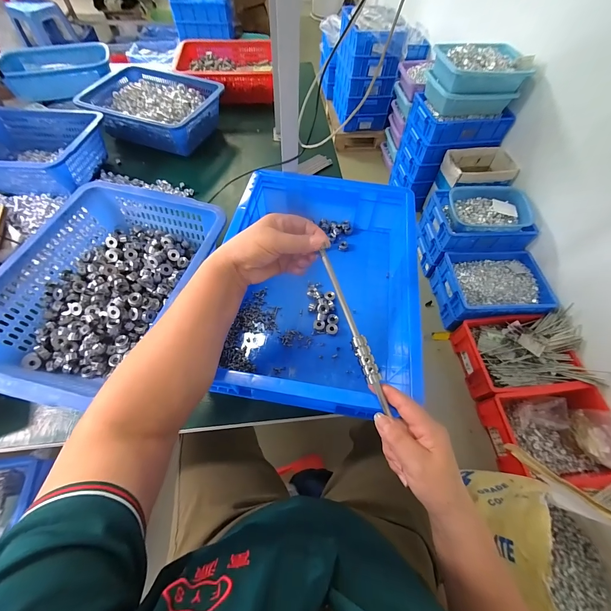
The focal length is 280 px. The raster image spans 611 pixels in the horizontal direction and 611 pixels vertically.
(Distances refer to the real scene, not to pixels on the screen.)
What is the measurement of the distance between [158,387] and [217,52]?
1.108 m

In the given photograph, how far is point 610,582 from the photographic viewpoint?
2.109 feet

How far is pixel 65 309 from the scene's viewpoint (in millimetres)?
457

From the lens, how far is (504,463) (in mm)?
1056

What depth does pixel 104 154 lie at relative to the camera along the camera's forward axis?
2.297 feet

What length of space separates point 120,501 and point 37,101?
107.8 cm

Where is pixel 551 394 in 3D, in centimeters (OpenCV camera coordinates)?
(101.0, 36.7, 116.0)

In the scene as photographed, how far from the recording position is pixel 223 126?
0.825m

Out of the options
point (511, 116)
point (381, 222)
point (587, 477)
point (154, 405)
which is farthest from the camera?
point (511, 116)

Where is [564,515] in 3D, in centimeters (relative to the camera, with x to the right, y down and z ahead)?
(66.7, 54.2, 72.9)

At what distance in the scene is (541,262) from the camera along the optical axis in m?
1.393

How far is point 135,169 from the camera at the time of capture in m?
0.708

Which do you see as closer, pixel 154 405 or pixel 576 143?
pixel 154 405

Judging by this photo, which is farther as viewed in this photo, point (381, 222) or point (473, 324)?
point (473, 324)

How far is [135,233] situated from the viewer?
54.4 cm

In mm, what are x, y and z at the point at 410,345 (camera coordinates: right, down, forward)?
(136, 52, 366)

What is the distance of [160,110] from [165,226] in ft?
1.281

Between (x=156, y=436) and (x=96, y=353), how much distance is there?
0.246 m

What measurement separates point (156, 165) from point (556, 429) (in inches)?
65.05

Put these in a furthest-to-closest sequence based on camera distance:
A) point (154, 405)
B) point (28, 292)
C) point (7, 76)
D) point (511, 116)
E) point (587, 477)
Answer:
point (511, 116) > point (587, 477) > point (7, 76) > point (28, 292) > point (154, 405)

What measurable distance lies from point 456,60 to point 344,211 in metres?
1.262

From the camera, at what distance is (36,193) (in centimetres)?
63.2

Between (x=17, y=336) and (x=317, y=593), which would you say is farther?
(x=17, y=336)
